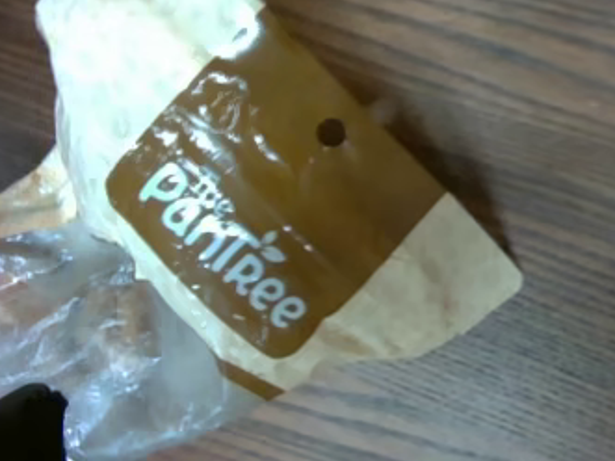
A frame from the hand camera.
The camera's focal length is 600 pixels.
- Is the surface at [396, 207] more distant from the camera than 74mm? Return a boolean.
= True
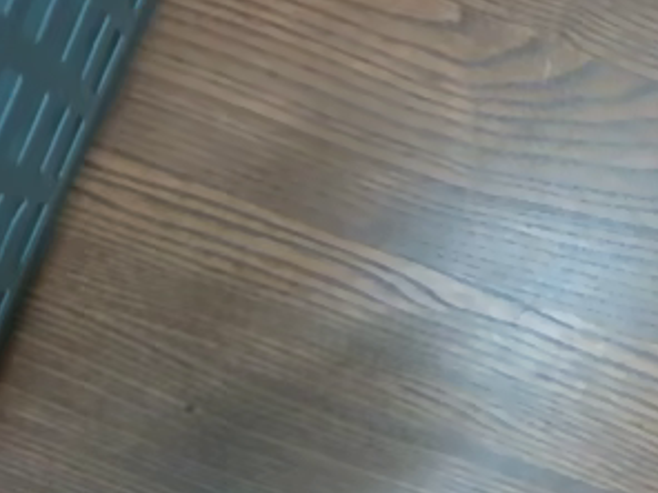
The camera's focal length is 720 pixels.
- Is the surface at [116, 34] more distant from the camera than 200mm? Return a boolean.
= True
